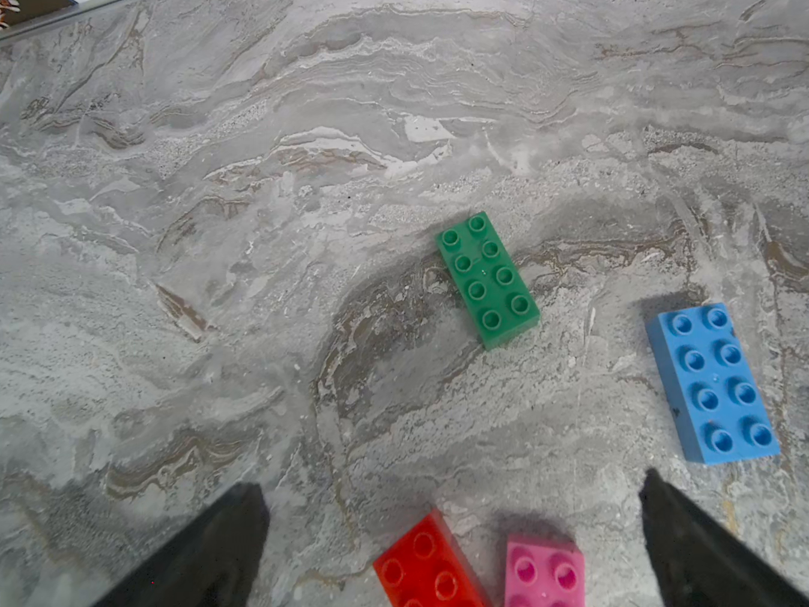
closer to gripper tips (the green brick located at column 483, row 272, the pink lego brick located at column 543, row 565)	The pink lego brick
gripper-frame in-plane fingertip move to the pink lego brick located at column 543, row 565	3.7 cm right; 8.6 cm down
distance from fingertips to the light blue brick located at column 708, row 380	14.6 cm
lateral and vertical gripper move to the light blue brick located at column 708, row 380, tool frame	11.6 cm right; 3.3 cm down
